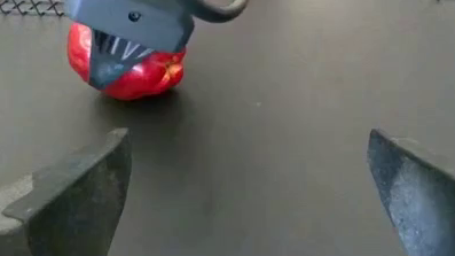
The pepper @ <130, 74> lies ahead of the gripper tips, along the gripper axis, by 15 cm.
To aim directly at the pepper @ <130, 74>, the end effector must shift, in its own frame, down.
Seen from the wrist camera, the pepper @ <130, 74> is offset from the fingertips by 7 cm left.
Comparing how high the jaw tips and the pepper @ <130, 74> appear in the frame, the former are lower.
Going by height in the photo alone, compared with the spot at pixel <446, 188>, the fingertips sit higher.
